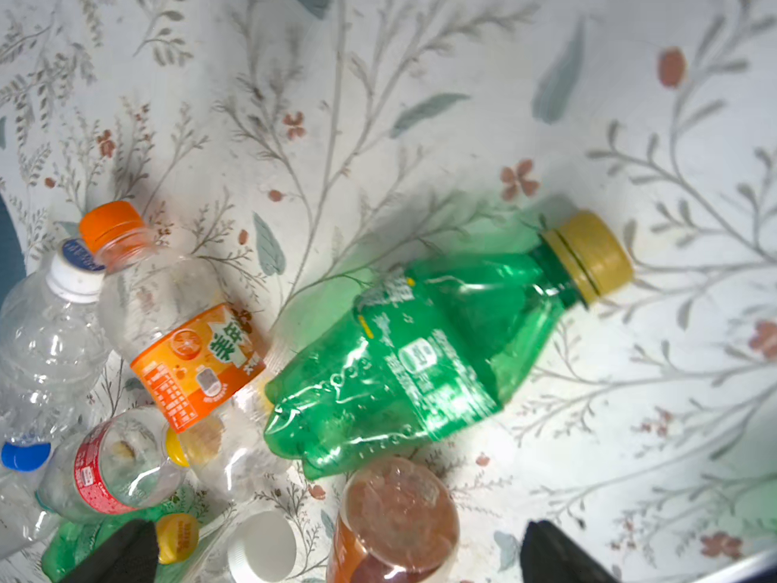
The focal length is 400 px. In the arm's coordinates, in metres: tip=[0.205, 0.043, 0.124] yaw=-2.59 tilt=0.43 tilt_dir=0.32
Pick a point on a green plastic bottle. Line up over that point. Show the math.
Green plastic bottle: at (426, 358)
Where the gripper would land: (416, 377)
Gap right in the picture ≈ 0.004 m
Gap up in the picture ≈ 0.008 m
Picture right, in the arm's axes = (cos(yaw), sin(yaw)) = (cos(-2.59), sin(-2.59)) = (-0.852, -0.524)
Picture up, in the arm's axes = (-sin(yaw), cos(yaw)) = (0.524, -0.852)
Move = gap right × picture right + gap up × picture up = 0.004 × (-0.852, -0.524) + 0.008 × (0.524, -0.852) = (0.001, -0.009) m
Target = tip + move = (0.205, 0.043) + (0.001, -0.009) = (0.206, 0.034) m
Distance to move = √(0.001² + (-0.009)²) = 0.009 m
Lined up before the move (within 0.02 m)? 0.009 < 0.02, so yes
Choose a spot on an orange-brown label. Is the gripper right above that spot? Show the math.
Orange-brown label: at (192, 370)
Where the gripper would land: (416, 377)
Gap right in the picture ≈ -0.106 m
Gap up in the picture ≈ -0.014 m
Picture right, in the arm's axes = (cos(yaw), sin(yaw)) = (cos(-2.59), sin(-2.59)) = (-0.852, -0.524)
Picture up, in the arm's axes = (-sin(yaw), cos(yaw)) = (0.524, -0.852)
Move = gap right × picture right + gap up × picture up = -0.106 × (-0.852, -0.524) + (-0.014) × (0.524, -0.852) = (0.083, 0.067) m
Target = tip + move = (0.205, 0.043) + (0.083, 0.067) = (0.288, 0.110) m
Distance to move = √(0.083² + 0.067²) = 0.107 m
Lined up (within 0.02 m)? 0.107 ≥ 0.02, so no
